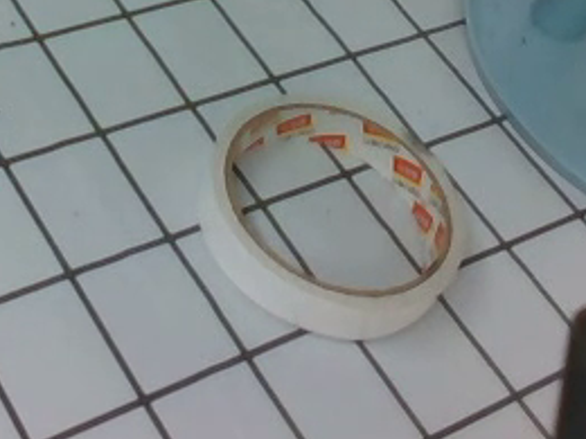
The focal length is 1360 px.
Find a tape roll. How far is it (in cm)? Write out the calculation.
Pixel: (345, 314)
Endpoints: (213, 166), (452, 276)
Apparent size = √((452 − 213)² + (276 − 166)²) = 263 px
Real size ≈ 8.5 cm
Distance from the camera = focal length × real size ÷ apparent size = 1360 × 8.5 ÷ 263 = 44.0 cm
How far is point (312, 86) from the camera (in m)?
0.52
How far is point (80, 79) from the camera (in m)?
0.49
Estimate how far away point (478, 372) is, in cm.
44.8
